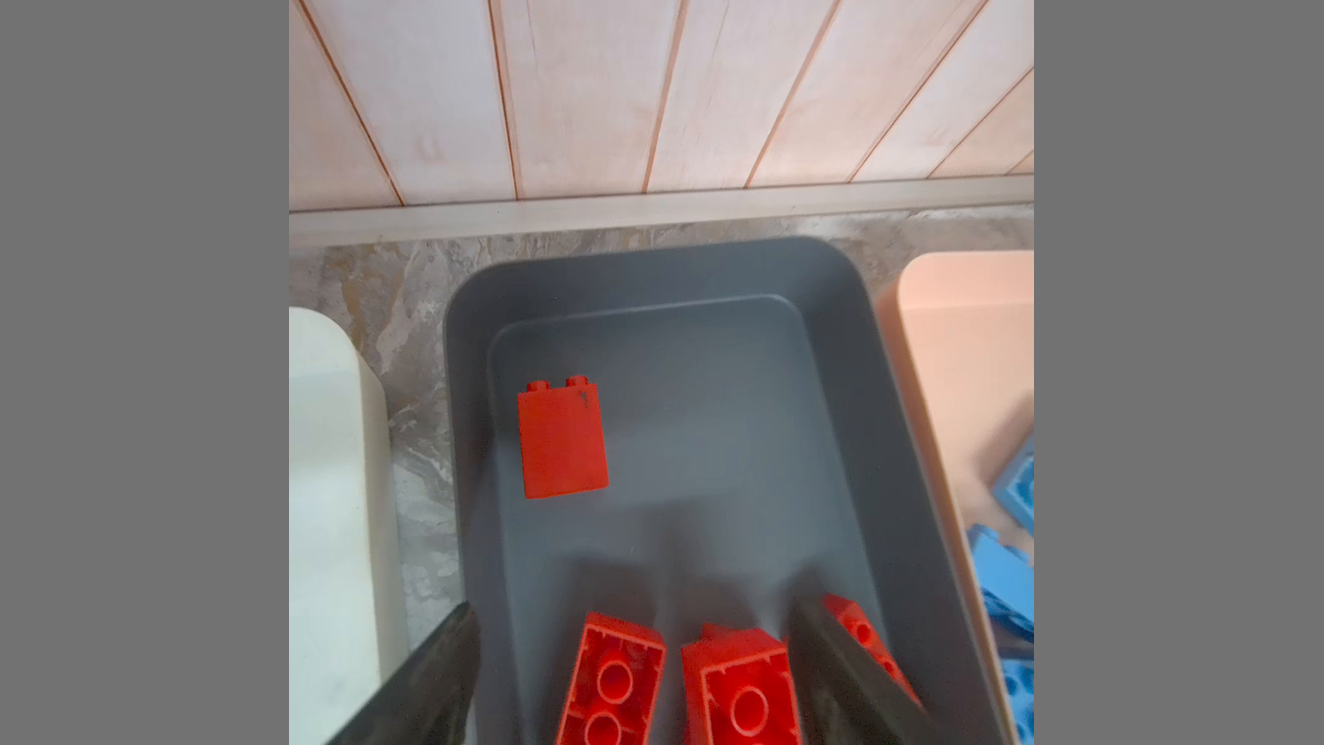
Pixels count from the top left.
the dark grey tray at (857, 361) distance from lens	7.8 in.
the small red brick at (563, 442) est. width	1.2 in.
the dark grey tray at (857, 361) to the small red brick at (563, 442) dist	5.6 in.
